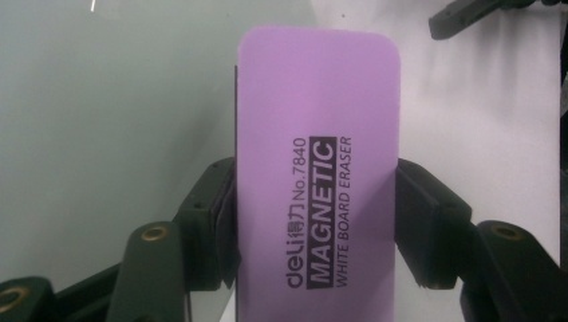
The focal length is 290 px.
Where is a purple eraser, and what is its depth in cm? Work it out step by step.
Pixel: (318, 79)
Edges: (237, 174), (394, 176)
Apparent size = √((394 - 237)² + (176 - 174)²) = 157 px
Real size ≈ 4.5 cm
Distance from the camera = focal length × real size / apparent size = 290 × 4.5 / 157 = 8.3 cm
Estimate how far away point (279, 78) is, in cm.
8.1
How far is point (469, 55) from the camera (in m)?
0.254
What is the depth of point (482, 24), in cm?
26.8
